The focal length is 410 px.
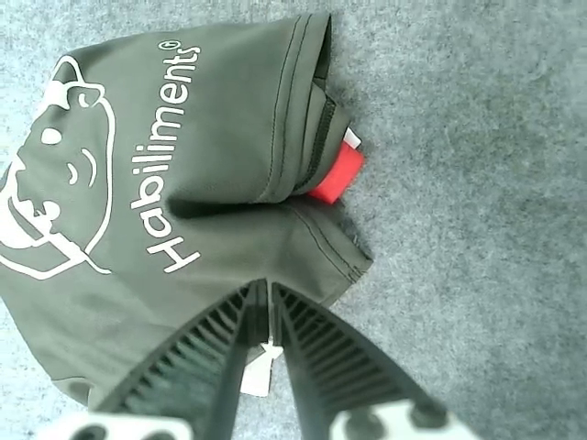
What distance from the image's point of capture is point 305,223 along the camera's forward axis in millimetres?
236

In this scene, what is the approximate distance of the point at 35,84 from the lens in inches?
12.46

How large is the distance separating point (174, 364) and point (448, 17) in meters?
0.26

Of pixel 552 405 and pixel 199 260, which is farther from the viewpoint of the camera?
pixel 552 405

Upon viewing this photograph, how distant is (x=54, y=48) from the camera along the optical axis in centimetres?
31.3

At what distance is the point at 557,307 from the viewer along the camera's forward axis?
250 millimetres

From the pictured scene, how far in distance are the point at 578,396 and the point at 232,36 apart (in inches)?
11.61

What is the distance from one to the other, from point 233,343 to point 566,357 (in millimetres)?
238

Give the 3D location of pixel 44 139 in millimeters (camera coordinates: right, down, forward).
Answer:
(-135, -44, 227)

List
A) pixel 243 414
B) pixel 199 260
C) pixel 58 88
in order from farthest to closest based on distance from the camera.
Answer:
pixel 243 414, pixel 58 88, pixel 199 260

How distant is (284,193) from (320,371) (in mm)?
134

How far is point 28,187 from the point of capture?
23.2 cm

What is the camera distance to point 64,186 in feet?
0.73

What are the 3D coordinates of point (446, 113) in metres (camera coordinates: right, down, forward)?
(0.097, -0.068, 0.261)

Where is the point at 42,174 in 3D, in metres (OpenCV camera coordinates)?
(-0.136, -0.025, 0.227)

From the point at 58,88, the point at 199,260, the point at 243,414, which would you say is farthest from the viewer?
the point at 243,414

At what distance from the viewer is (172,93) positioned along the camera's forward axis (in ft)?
0.68

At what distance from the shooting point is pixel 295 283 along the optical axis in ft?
0.78

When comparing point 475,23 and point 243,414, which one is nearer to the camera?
point 475,23

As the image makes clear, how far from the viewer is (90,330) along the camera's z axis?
0.26 m

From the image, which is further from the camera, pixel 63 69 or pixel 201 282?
pixel 63 69

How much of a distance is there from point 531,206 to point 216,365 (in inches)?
9.09

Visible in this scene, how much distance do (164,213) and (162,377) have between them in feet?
0.34
